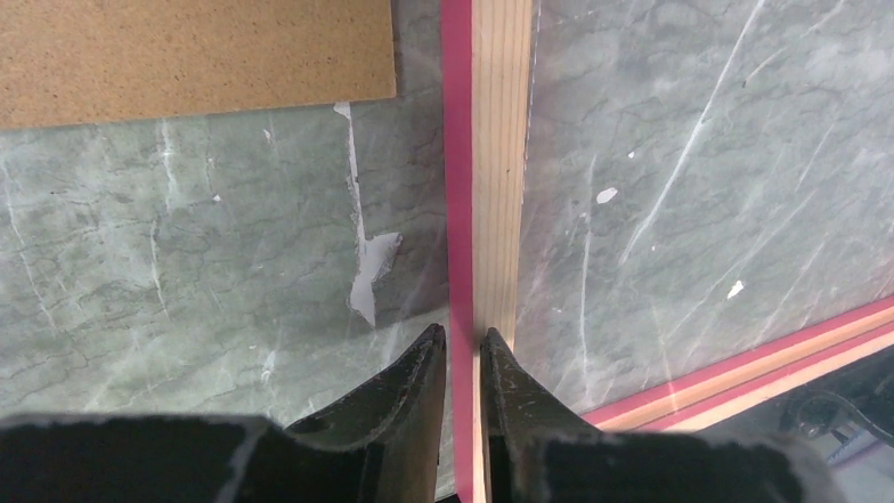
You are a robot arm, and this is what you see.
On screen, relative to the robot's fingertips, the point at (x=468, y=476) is lower.
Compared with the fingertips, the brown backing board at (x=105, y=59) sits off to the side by 6.6 centimeters to the left.
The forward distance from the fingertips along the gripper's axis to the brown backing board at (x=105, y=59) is 0.9 centimeters.
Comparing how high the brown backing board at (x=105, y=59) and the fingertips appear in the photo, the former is higher.
